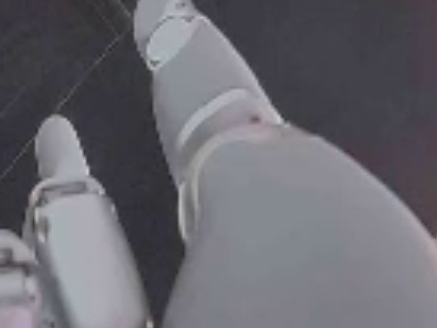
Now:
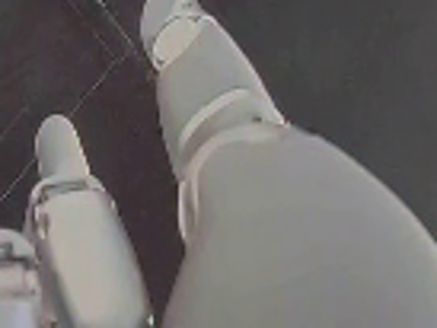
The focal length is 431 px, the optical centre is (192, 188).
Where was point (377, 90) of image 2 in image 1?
[379, 70]
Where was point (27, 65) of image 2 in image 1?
[29, 40]
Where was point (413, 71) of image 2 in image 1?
[414, 51]
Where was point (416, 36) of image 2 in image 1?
[418, 17]
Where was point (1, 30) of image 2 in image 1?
[3, 5]
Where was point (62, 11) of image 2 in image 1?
out of view
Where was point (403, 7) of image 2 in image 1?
out of view
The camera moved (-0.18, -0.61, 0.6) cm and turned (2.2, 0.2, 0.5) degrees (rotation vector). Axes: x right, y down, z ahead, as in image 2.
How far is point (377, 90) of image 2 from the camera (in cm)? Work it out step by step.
Match in image 1: (379, 70)
Lens distortion: too large to triangulate
Estimated depth ≈ 101.5 cm
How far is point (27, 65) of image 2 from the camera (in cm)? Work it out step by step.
Match in image 1: (29, 40)
Lens distortion: too large to triangulate
Estimated depth ≈ 83.4 cm
